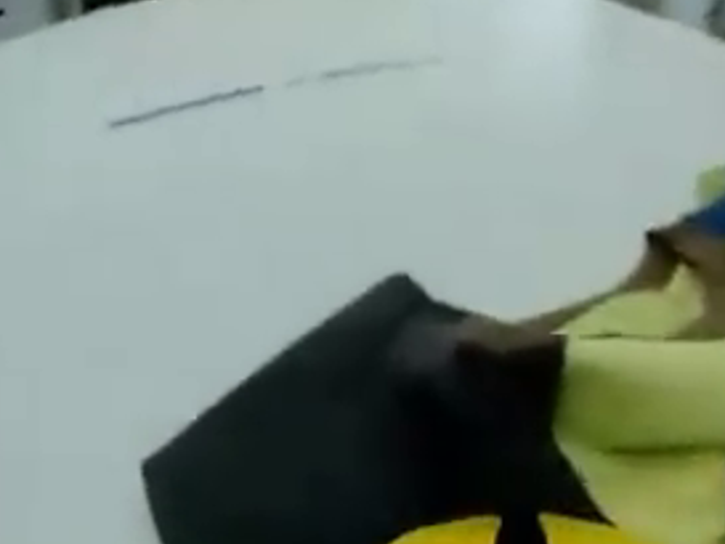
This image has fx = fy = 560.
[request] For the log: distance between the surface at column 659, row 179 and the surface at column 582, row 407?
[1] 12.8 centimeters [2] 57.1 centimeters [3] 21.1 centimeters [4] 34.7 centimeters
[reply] [3] 21.1 centimeters
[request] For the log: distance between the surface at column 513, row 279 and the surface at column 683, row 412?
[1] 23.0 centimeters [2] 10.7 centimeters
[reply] [2] 10.7 centimeters
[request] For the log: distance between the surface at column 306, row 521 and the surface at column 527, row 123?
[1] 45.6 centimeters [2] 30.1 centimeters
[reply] [2] 30.1 centimeters
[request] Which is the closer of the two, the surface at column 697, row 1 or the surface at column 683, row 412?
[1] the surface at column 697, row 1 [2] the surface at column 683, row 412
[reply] [2] the surface at column 683, row 412
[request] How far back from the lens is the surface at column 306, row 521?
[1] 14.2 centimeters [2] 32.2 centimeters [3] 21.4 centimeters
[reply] [1] 14.2 centimeters
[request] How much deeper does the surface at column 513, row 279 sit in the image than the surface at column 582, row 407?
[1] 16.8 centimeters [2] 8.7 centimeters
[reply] [2] 8.7 centimeters
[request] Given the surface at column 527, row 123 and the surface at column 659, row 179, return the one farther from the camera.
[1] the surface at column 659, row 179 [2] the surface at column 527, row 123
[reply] [2] the surface at column 527, row 123
